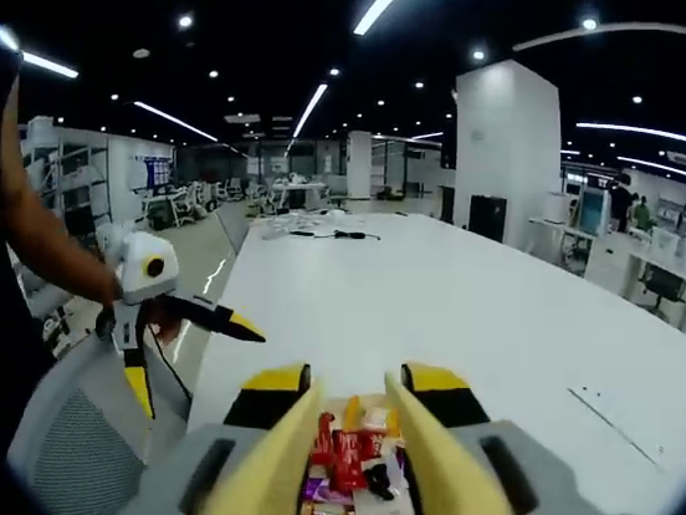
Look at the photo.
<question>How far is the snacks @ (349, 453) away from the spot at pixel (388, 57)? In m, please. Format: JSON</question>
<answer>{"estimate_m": 3.83}</answer>
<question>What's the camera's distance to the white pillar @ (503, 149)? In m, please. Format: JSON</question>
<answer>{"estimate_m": 2.30}</answer>
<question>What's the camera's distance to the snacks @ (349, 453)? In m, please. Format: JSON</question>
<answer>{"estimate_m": 0.23}</answer>
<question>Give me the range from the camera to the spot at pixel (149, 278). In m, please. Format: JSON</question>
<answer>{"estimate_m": 0.22}</answer>
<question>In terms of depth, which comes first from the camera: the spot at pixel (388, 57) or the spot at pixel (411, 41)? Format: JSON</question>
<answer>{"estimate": "spot at pixel (411, 41)"}</answer>
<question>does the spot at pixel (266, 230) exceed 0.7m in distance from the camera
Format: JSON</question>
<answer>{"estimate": true}</answer>
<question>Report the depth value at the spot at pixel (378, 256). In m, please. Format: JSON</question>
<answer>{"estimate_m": 0.94}</answer>
